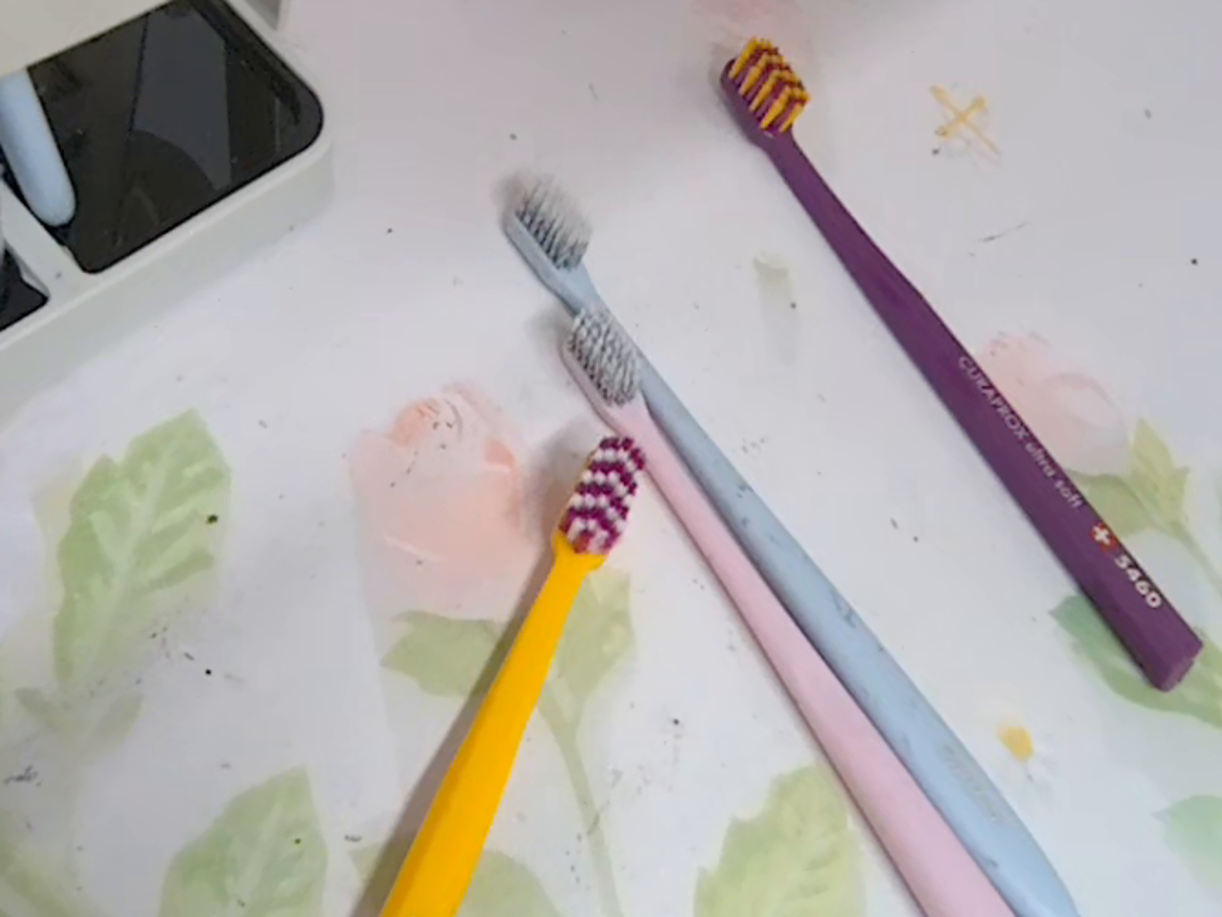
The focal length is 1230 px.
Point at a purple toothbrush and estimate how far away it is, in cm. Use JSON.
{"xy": [758, 79], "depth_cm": 32.5}
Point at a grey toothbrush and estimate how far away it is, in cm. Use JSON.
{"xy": [549, 240], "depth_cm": 29.0}
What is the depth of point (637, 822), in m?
0.23
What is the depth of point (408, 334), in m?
0.27
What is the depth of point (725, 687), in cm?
25.2
